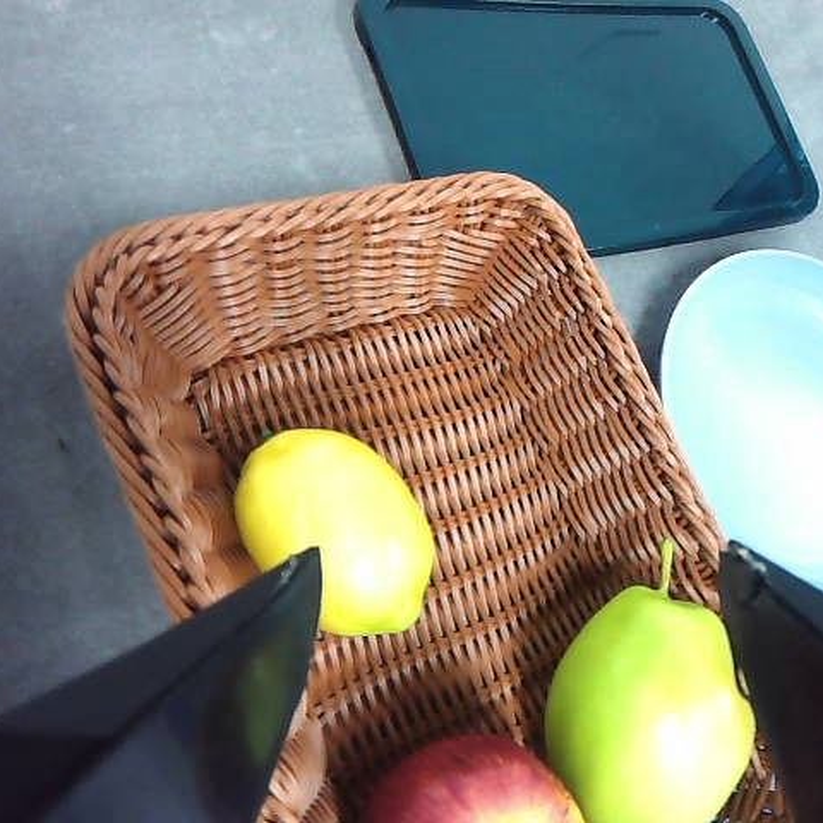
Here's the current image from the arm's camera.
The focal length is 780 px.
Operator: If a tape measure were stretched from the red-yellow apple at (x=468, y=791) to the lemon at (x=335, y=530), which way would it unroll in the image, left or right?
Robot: left
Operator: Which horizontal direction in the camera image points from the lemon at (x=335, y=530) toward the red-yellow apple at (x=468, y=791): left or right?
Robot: right
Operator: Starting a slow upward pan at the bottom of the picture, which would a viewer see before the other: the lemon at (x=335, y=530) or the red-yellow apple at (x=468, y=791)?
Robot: the red-yellow apple
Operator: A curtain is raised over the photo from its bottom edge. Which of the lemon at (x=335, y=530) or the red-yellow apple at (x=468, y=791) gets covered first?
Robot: the red-yellow apple
